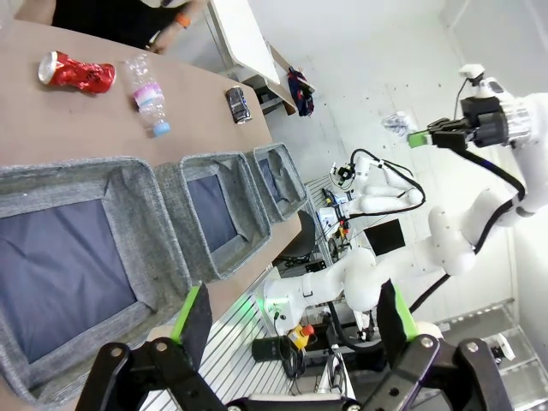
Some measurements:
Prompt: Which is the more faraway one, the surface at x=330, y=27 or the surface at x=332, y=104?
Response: the surface at x=332, y=104

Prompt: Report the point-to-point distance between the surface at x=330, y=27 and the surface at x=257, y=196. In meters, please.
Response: approx. 3.17 m

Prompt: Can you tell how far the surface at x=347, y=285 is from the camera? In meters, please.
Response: approx. 0.92 m

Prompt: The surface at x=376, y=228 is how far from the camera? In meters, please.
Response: approx. 2.87 m

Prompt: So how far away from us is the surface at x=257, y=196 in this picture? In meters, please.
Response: approx. 0.75 m

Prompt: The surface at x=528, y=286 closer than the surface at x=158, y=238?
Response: no

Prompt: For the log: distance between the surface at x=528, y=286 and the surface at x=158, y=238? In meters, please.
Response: approx. 4.11 m

